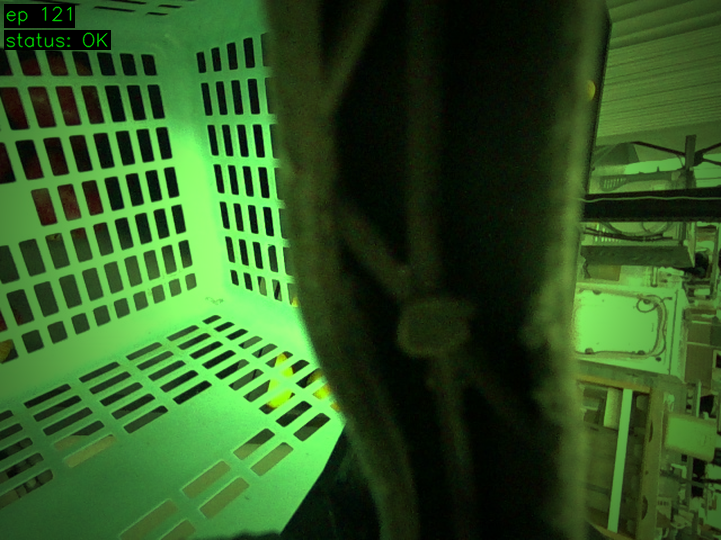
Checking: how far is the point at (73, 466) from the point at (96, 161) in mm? 166
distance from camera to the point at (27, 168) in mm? 237
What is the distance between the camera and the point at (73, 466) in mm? 211
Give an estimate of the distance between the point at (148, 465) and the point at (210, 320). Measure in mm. 128
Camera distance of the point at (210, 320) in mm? 326
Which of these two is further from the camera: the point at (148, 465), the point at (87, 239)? point at (87, 239)
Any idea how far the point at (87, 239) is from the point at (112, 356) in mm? 76
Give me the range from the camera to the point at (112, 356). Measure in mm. 289
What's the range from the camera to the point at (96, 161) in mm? 261
